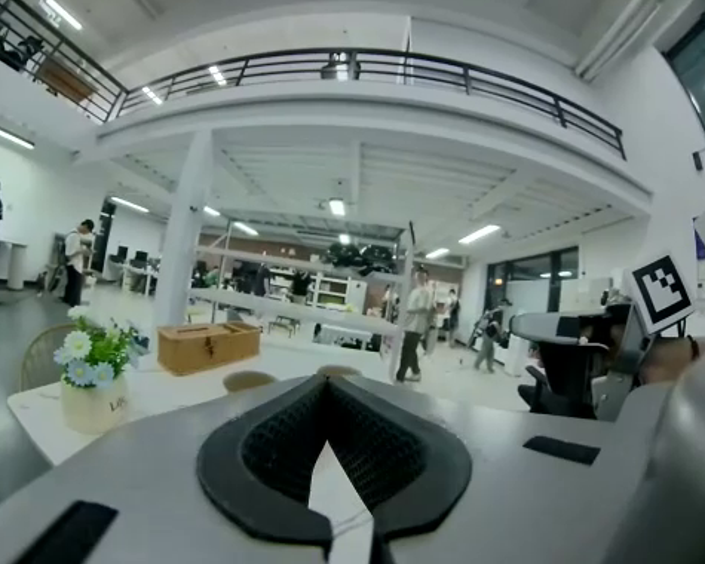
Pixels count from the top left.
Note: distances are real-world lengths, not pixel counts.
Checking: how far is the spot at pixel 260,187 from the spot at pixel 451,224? 3.72 metres
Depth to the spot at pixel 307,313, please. 1.85 metres
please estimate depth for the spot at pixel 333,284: 6.16 metres
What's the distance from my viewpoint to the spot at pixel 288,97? 1.60 metres
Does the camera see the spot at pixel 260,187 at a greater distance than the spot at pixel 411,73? yes
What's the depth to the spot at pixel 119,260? 4.19 metres
